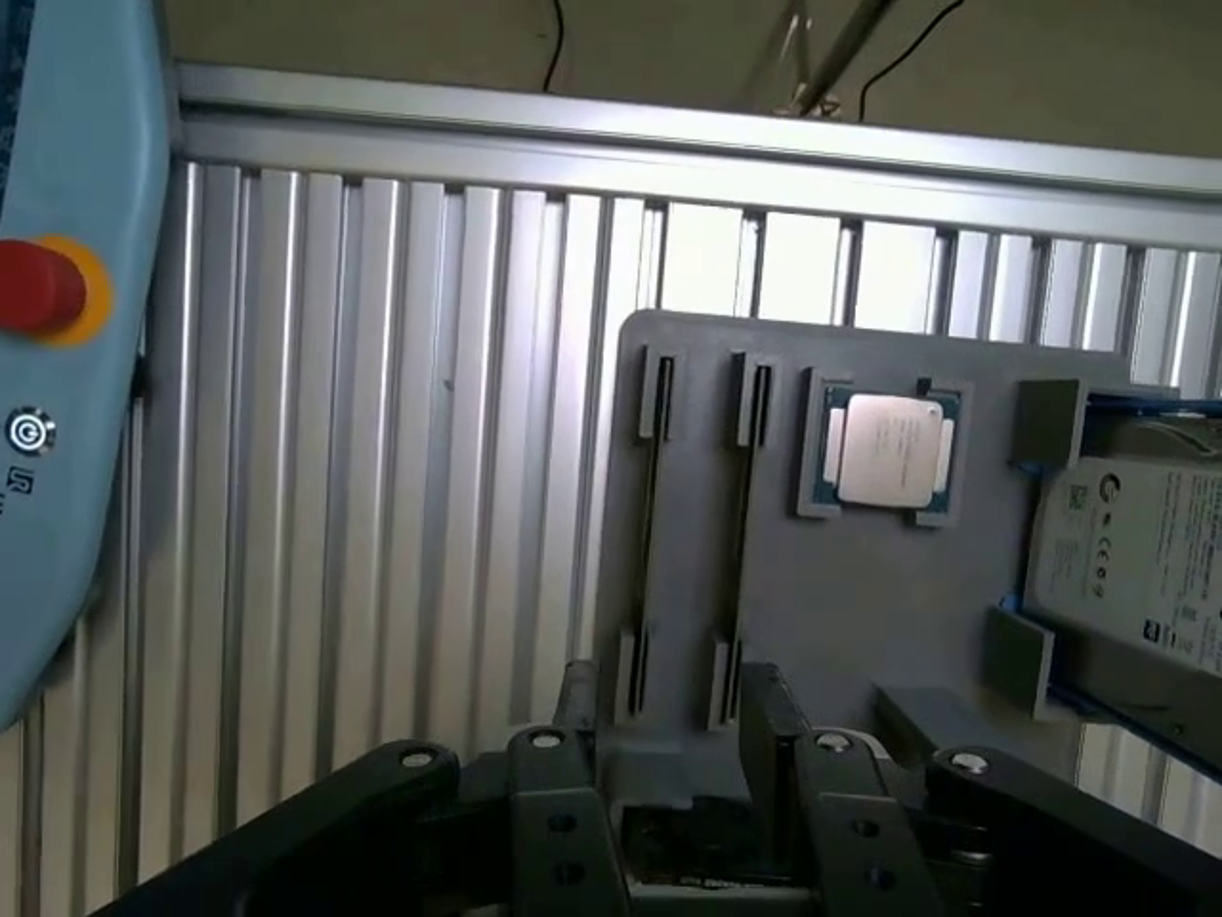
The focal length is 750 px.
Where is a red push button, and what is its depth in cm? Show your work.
Position in the image: (41, 277)
Edges: (42, 247), (42, 333)
Size in pixels = 333 - 247 = 86 px
Actual size ~ 2.7 cm
Depth = focal length * actual size / size in pixels = 750 * 2.7 / 86 = 23.5 cm
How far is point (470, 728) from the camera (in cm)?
31.4
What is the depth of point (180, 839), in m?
0.31
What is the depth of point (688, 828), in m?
0.26
